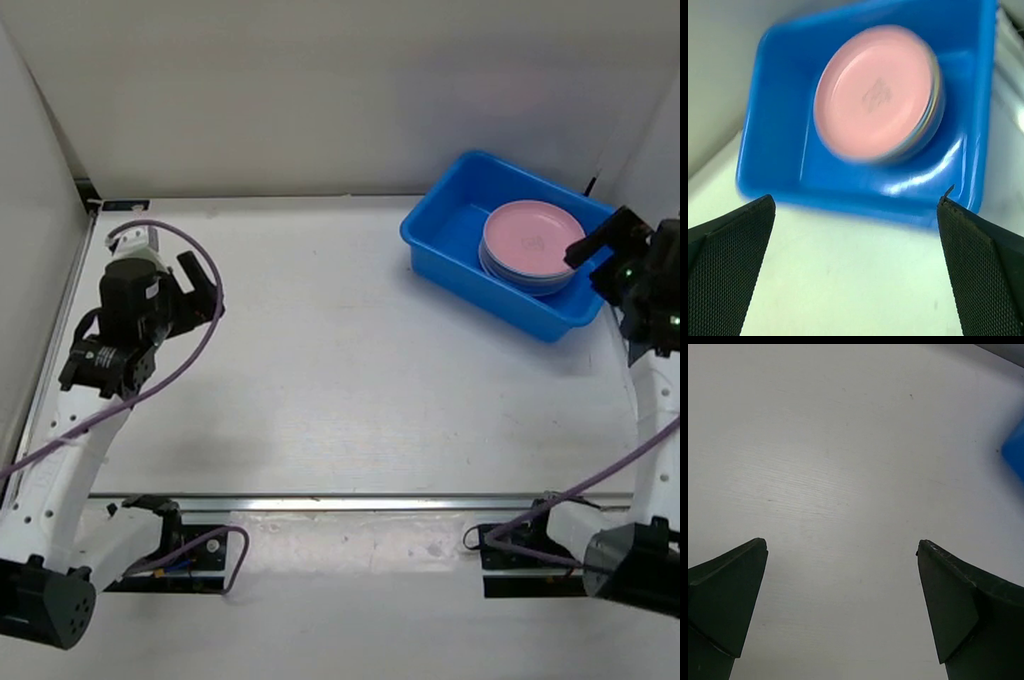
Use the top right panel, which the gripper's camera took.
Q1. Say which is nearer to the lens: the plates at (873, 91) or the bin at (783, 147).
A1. The plates

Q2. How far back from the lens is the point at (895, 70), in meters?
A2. About 0.403 m

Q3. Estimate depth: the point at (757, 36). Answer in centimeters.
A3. About 50.6 cm

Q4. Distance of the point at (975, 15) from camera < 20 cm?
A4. No

